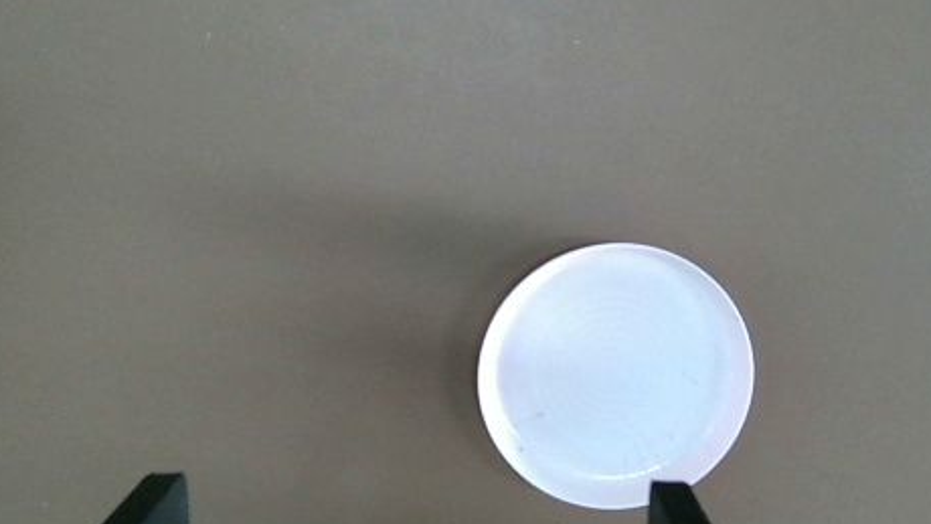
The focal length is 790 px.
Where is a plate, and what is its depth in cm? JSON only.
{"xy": [618, 363], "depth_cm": 53.3}
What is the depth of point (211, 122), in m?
0.519
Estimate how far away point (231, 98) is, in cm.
51.7
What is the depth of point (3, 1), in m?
0.508
